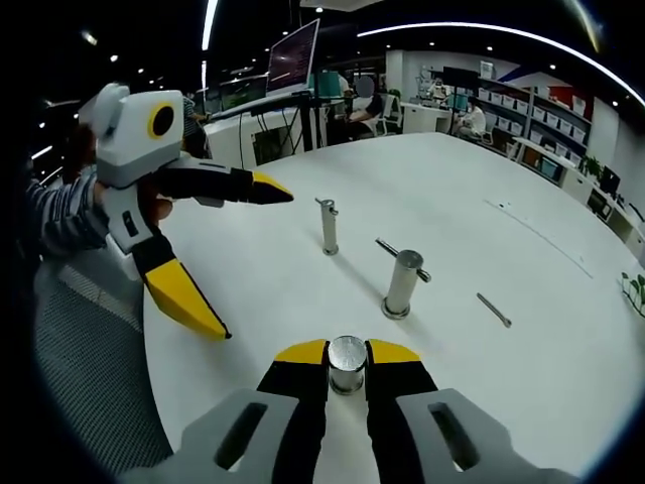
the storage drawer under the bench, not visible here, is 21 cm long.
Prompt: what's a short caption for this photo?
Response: yellow-tipped grippers over a white table

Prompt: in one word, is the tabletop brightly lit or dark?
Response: bright

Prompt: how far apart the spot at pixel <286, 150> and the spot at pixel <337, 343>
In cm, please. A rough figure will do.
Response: 239 centimetres

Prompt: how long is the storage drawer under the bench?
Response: 21 cm

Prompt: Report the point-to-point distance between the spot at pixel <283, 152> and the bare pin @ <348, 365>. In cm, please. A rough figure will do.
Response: 249 centimetres

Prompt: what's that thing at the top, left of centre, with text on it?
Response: a computer monitor

